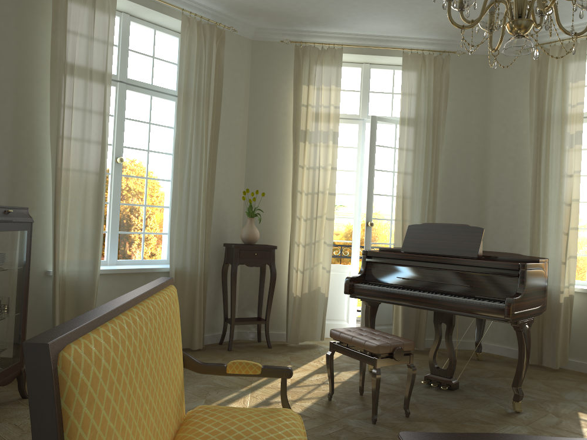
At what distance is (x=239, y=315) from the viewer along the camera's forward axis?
19.9 ft

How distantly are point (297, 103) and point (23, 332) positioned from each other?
364 cm

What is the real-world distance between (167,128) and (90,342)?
15.5ft

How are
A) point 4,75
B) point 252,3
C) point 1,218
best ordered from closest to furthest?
1. point 1,218
2. point 4,75
3. point 252,3

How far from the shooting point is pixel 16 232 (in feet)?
11.7

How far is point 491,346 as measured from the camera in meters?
5.99

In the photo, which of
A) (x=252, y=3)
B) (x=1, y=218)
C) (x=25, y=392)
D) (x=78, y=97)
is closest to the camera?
(x=1, y=218)

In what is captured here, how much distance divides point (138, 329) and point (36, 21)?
3.81m

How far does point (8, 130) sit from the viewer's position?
4.24m

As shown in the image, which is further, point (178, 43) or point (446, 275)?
point (178, 43)

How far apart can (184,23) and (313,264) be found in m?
2.88

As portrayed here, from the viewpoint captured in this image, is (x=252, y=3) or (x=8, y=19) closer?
(x=8, y=19)

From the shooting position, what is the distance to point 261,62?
241 inches

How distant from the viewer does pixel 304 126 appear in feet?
19.5

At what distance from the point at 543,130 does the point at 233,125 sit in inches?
133

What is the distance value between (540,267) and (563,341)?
5.45 ft

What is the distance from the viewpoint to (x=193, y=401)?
390 cm

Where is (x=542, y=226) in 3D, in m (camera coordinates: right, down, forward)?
(2.64, 0.07, 5.54)

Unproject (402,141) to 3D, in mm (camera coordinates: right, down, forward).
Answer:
(1241, -894, 5975)

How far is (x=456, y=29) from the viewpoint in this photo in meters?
5.74

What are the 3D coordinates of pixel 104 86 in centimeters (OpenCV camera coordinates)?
(-165, -116, 457)

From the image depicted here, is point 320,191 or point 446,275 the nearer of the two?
point 446,275

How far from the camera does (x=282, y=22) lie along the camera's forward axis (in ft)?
19.1
